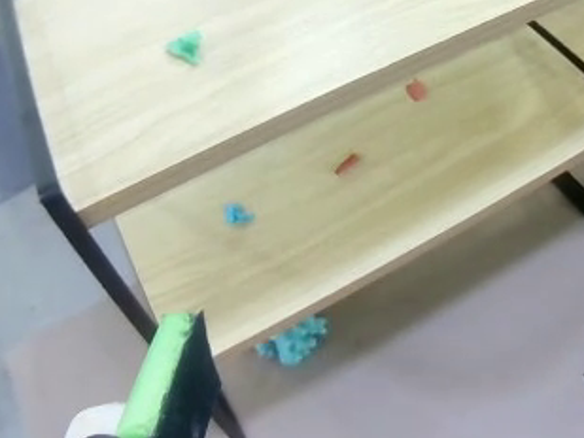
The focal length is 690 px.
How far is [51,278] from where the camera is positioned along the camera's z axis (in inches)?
67.39

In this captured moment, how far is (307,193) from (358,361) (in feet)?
0.578

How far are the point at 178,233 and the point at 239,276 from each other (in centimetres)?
6.4

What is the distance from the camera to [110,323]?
66.3 cm

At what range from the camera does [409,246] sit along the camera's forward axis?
47.5cm

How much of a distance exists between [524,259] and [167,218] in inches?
13.18

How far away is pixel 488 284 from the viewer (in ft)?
2.038

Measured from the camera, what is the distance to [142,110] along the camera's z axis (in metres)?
0.328

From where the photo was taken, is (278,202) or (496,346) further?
(496,346)

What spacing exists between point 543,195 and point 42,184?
1.713ft

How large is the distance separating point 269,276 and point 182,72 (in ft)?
0.606

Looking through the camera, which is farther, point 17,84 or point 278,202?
point 278,202

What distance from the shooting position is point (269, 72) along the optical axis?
331 millimetres

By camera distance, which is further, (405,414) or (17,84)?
(405,414)

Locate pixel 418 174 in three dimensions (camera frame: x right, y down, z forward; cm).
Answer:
(9.5, -3.3, 50.8)

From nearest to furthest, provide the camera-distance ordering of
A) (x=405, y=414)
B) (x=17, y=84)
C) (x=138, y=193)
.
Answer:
1. (x=138, y=193)
2. (x=17, y=84)
3. (x=405, y=414)

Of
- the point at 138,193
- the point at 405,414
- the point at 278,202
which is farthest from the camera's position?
the point at 405,414

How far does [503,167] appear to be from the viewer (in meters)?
0.499

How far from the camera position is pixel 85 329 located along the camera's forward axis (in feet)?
2.177

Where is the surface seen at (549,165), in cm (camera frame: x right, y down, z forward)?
(19.3, -3.9, 49.1)

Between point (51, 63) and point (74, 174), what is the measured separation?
0.275 feet

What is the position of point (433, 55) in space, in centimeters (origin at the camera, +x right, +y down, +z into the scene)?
(7.1, -8.2, 33.3)

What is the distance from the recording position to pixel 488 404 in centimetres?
55.7
